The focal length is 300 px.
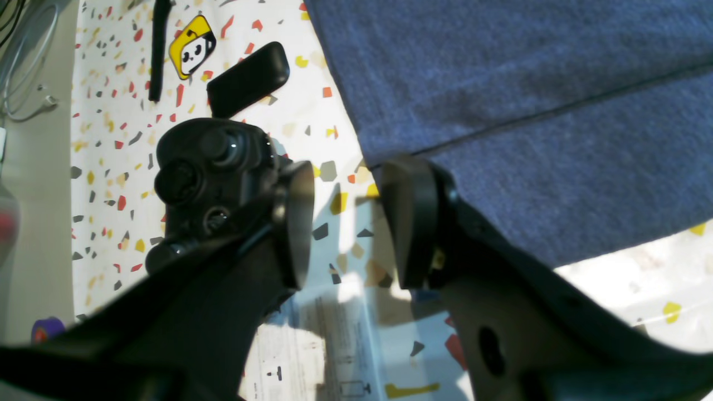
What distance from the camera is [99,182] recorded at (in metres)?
0.297

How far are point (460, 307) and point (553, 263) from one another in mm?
76

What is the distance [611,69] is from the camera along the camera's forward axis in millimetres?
136

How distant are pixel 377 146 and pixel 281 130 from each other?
0.248 ft

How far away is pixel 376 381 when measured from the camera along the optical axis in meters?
0.158

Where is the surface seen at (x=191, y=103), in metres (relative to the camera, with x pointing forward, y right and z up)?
(0.257, -0.146, 0.085)

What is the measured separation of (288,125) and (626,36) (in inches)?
7.39

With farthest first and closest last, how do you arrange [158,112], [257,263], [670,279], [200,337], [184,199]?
[158,112] > [184,199] > [670,279] > [257,263] > [200,337]

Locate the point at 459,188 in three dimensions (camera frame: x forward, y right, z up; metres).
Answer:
(0.157, 0.050, 0.008)

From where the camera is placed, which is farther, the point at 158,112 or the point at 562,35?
the point at 158,112

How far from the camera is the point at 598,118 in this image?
13.7 centimetres

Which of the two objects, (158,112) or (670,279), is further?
(158,112)

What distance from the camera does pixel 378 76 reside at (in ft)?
0.608

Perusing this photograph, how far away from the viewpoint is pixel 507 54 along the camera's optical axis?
156mm

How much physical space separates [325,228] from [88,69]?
37.4 centimetres

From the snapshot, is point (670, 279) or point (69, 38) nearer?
point (670, 279)

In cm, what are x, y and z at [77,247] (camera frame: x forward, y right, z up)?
(29.6, -28.3, -4.3)

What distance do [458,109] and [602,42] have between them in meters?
0.069

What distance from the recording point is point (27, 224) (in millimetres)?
348

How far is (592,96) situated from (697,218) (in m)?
0.066

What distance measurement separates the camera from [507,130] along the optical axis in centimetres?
15.3

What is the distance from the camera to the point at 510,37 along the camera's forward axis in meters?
0.157

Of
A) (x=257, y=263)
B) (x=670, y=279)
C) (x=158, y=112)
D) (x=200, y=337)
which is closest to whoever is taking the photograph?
(x=200, y=337)
